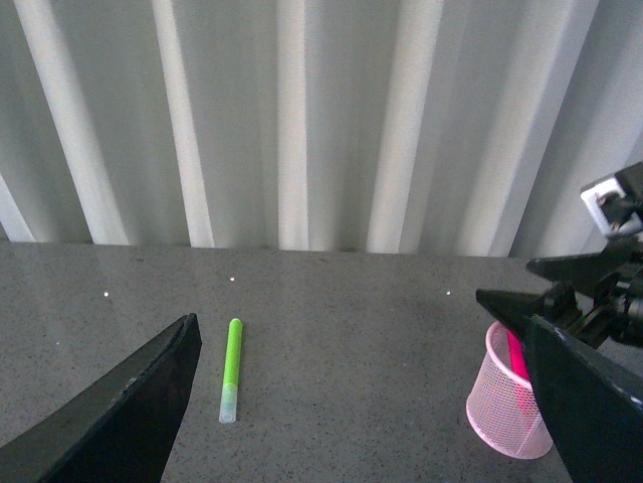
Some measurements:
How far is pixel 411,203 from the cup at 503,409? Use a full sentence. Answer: distance from pixel 411,203 to the cup at 503,409 is roughly 0.34 m
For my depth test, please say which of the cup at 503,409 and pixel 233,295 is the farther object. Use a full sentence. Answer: Of the cup at 503,409 and pixel 233,295, the camera is farther from pixel 233,295.
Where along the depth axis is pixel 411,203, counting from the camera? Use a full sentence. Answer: The distance between the lens and pixel 411,203 is 0.62 m.
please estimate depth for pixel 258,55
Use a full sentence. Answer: The depth at pixel 258,55 is 0.53 m.
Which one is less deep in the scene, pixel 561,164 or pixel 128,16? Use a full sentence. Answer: Comparing pixel 561,164 with pixel 128,16, the nearer to the camera is pixel 128,16.
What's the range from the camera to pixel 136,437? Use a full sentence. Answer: The camera sees pixel 136,437 at a depth of 0.07 m.
